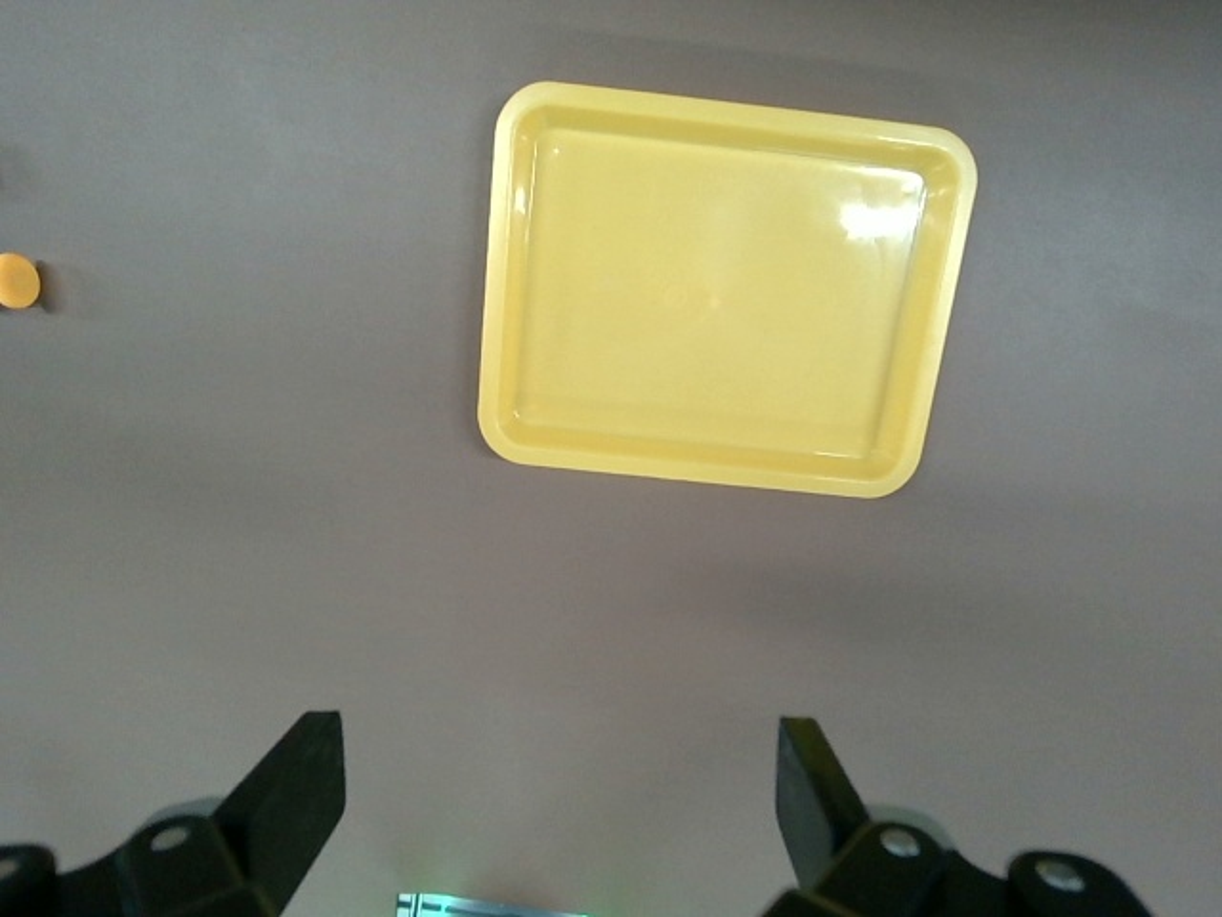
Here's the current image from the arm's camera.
What's the depth of the yellow tray at x=722, y=277 in this frame?
Answer:
About 54.9cm.
need width of the yellow tray at x=722, y=277
Answer:
About 33.2cm.
